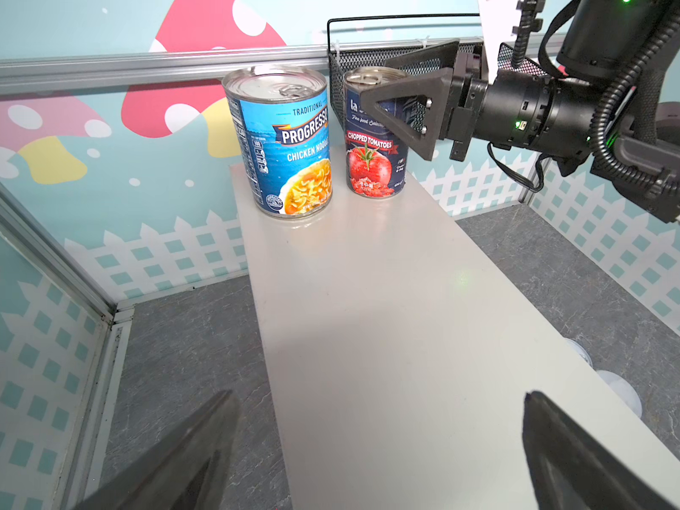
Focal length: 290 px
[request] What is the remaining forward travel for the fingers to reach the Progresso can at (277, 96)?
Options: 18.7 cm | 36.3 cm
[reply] 18.7 cm
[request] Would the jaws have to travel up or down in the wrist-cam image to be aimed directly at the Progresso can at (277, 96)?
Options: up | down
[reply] up
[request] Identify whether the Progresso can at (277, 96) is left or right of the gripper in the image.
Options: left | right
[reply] left
